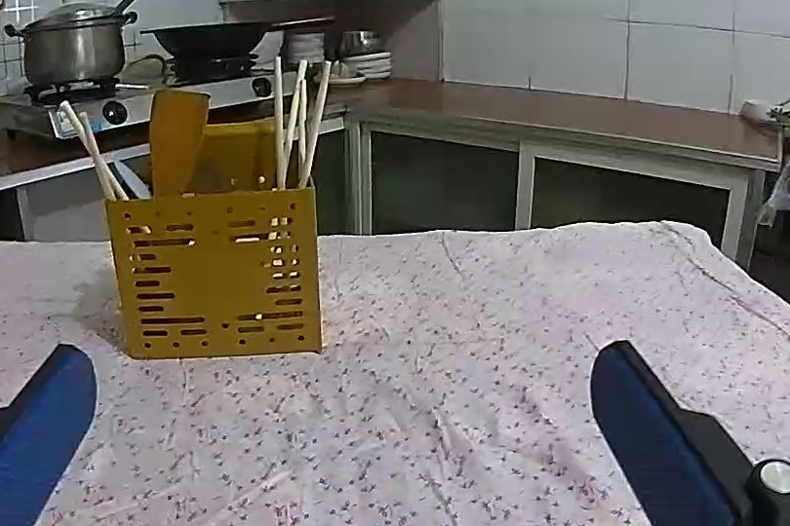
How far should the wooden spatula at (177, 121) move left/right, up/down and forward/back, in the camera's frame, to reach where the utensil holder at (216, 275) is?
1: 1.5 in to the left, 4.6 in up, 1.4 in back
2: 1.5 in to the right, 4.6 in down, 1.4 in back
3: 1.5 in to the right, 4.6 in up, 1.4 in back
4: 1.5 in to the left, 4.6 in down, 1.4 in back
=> 2
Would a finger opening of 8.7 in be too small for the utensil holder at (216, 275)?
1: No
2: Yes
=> 1
